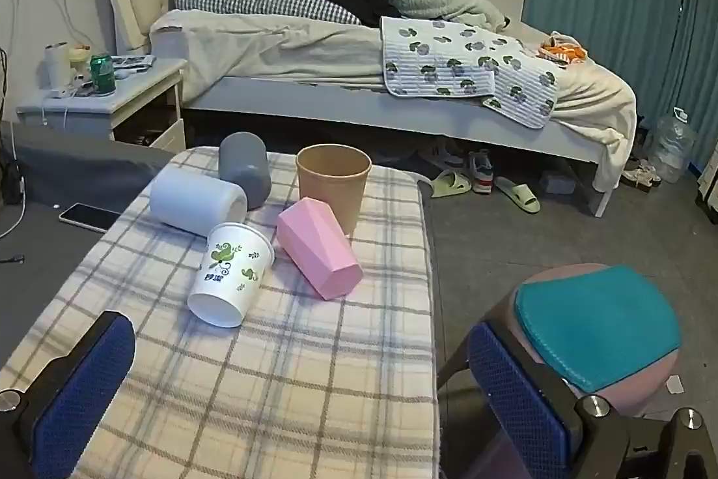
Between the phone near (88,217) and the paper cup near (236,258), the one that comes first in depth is the paper cup.
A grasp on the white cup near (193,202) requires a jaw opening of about 2.6 in.
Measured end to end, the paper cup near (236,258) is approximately 3.9 in.
